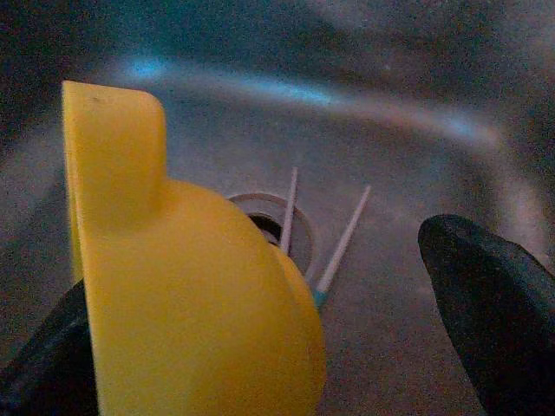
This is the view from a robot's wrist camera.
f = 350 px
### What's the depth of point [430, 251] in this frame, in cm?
9.2

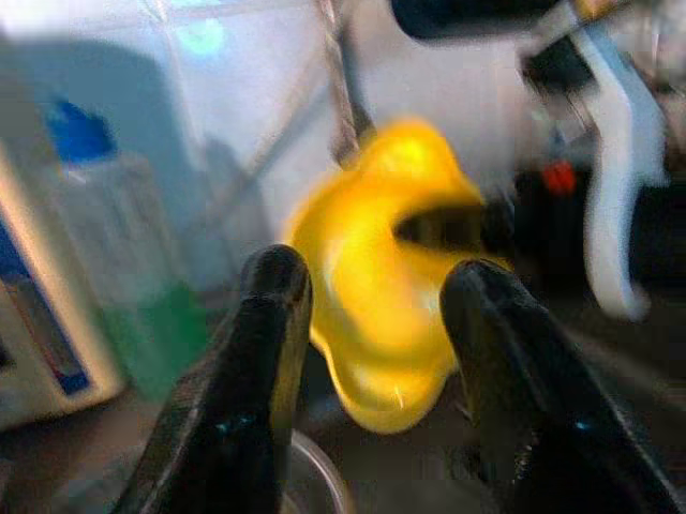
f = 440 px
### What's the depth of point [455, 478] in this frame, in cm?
39.2

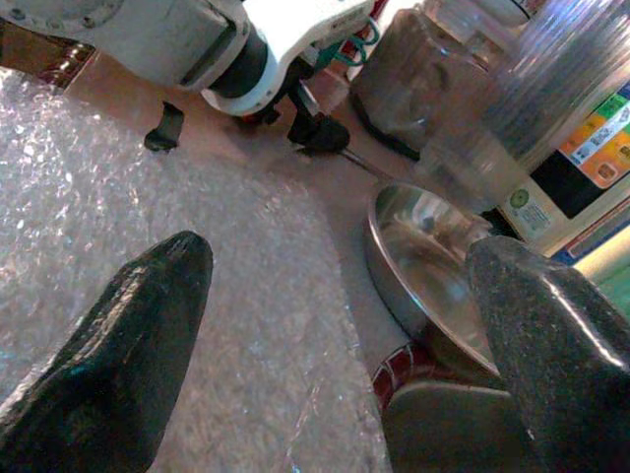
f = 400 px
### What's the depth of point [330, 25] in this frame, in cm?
23.6

